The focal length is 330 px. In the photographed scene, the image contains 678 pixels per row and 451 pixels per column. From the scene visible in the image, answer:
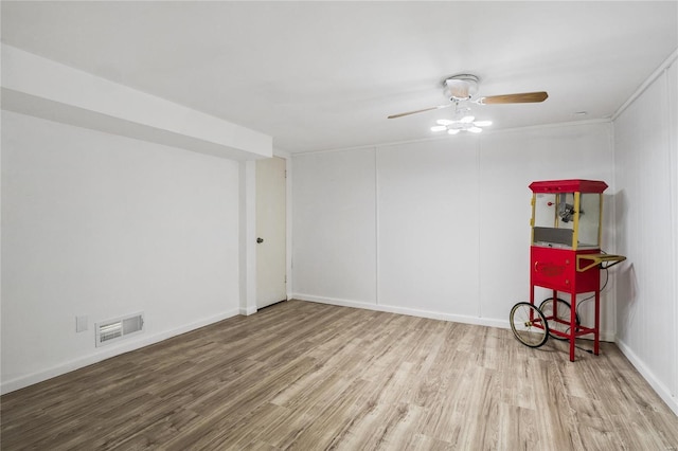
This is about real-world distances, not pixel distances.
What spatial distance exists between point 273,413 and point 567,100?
3.63m

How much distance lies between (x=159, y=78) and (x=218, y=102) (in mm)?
592

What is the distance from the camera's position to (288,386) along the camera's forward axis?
2721 mm

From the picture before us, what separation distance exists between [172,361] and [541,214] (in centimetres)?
407

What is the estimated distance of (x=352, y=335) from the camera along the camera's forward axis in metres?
3.95

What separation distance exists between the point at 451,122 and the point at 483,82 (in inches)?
14.6

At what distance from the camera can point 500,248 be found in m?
4.15

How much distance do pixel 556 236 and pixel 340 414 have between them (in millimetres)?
2731

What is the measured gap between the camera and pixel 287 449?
1.98 meters

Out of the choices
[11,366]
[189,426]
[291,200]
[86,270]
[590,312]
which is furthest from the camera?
[291,200]

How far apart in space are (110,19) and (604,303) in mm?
4973

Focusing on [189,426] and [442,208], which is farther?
[442,208]

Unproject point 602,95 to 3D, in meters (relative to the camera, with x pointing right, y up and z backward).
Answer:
(2.34, 1.15, -2.97)

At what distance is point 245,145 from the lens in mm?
4008

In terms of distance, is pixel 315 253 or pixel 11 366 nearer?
pixel 11 366

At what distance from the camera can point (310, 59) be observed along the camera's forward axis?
90.2 inches

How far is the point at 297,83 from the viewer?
8.79 ft

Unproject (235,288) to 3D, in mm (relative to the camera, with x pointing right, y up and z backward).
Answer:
(-1469, -897, -4758)

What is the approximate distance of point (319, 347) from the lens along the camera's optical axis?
3555mm

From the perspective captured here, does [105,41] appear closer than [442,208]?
Yes

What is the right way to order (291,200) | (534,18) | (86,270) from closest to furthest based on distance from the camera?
(534,18)
(86,270)
(291,200)

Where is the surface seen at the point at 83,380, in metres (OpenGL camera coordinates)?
(-2.15, -1.31, -2.82)

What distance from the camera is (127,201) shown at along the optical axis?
3.40 metres
